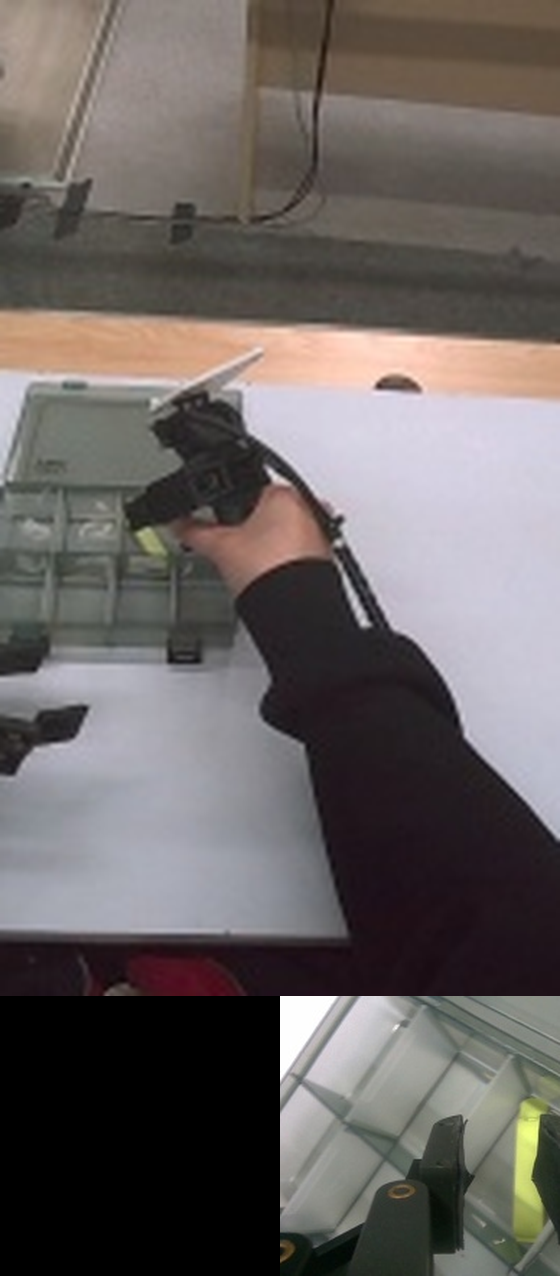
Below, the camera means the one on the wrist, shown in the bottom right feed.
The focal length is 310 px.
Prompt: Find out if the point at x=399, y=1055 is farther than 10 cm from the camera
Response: yes

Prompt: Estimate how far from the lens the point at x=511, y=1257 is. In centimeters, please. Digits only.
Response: 14.0

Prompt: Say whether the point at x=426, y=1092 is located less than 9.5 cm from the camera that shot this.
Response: no

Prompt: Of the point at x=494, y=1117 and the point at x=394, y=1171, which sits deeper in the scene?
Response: point at x=394, y=1171

